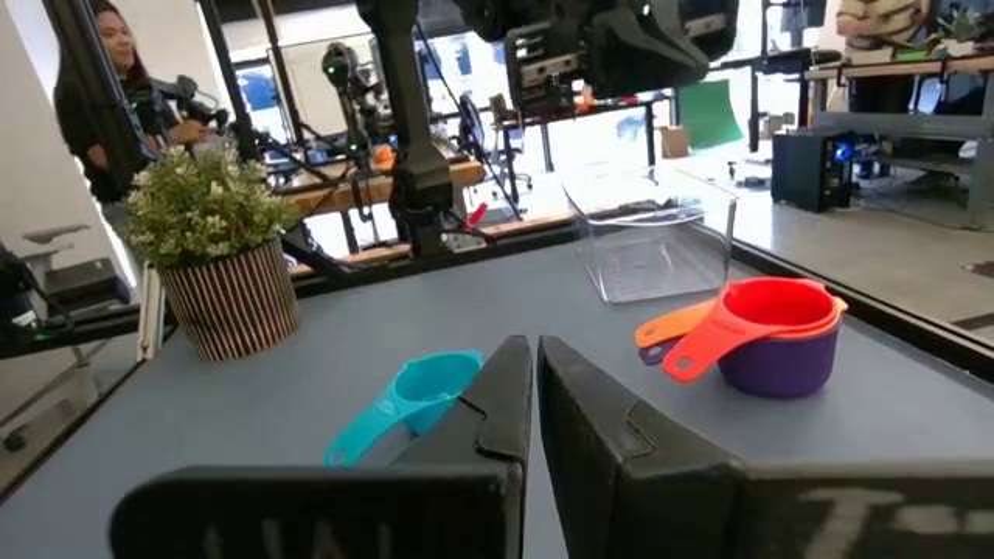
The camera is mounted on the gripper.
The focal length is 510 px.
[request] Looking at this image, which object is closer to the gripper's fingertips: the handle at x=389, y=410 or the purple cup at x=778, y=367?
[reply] The handle
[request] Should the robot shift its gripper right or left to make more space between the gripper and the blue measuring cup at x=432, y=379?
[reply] Right
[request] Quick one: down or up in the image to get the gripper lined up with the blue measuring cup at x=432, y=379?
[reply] Down
